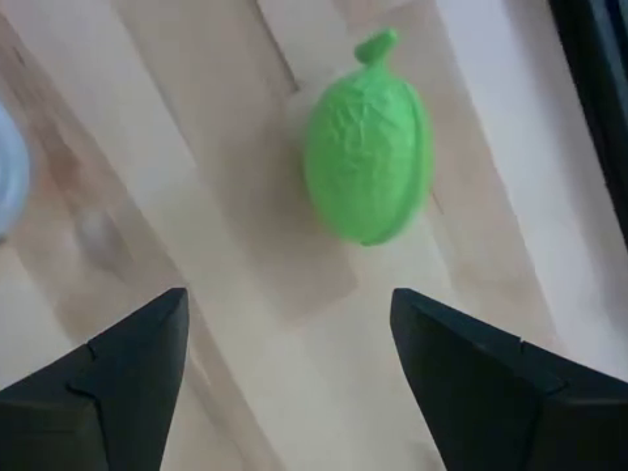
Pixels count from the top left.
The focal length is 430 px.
The gripper needs to line up with the green wrinkled fruit at pixel <365, 158>; what side-to-side move does that take?
A. 27 mm to the left B. 27 mm to the right
B. 27 mm to the right

find the forward offset of the green wrinkled fruit at pixel <365, 158> from the fingertips along the tool axis
A. 61 mm B. 37 mm
A. 61 mm

